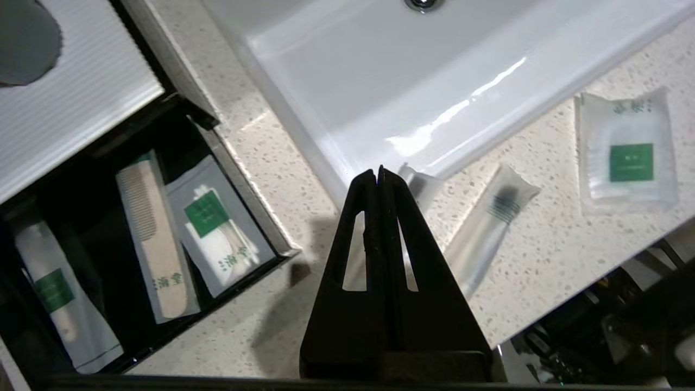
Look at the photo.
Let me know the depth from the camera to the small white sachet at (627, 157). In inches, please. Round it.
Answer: Estimated at 10 inches.
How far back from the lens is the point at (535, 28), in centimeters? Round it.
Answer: Maybe 44 centimeters.
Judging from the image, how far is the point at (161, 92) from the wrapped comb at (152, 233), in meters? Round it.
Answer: Approximately 0.11 meters.
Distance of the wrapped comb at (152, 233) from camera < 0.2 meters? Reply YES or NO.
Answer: NO
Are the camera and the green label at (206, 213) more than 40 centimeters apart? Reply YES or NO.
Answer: NO
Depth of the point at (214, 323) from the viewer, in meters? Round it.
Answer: It's roughly 0.29 meters from the lens.
